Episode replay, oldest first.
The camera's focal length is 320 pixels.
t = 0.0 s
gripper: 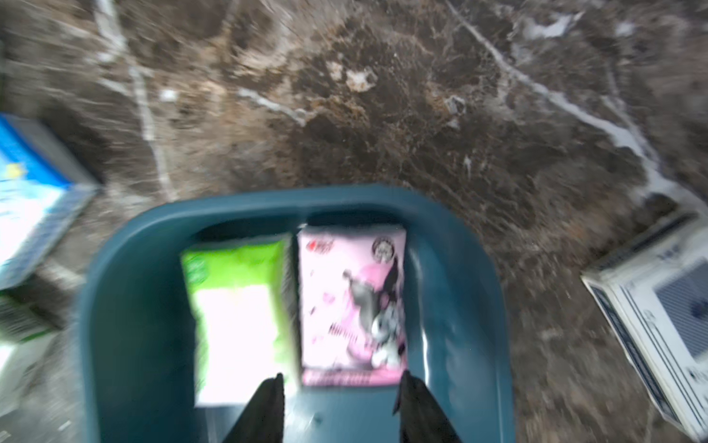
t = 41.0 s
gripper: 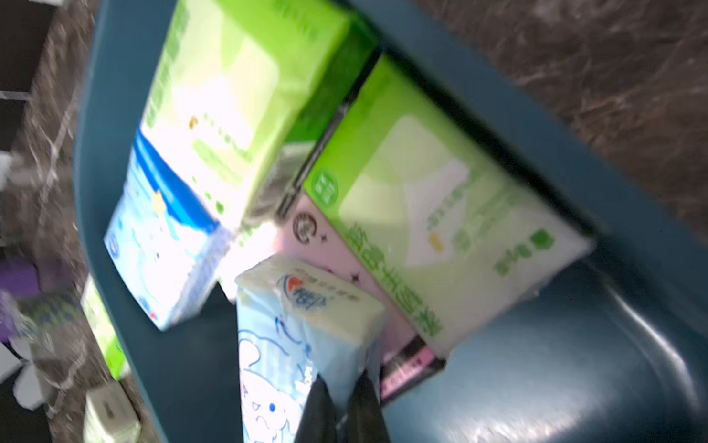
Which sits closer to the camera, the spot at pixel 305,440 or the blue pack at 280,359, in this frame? The spot at pixel 305,440
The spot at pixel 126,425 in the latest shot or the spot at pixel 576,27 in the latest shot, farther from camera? The spot at pixel 126,425 in the latest shot
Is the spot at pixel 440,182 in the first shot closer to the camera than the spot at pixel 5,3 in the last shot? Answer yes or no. Yes
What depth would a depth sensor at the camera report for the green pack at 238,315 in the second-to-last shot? Approximately 0.151 metres
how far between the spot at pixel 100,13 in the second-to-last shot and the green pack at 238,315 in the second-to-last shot Approximately 0.179 metres
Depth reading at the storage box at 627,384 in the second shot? Approximately 0.103 metres
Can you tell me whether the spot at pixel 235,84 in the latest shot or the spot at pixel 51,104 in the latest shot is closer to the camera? The spot at pixel 235,84 in the latest shot
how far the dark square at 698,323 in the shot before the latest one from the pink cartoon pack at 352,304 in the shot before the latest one Approximately 0.173 metres
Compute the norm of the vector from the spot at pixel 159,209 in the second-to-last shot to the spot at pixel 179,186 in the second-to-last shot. Approximately 0.070 metres
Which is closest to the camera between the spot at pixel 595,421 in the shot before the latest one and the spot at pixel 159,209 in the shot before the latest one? The spot at pixel 159,209 in the shot before the latest one
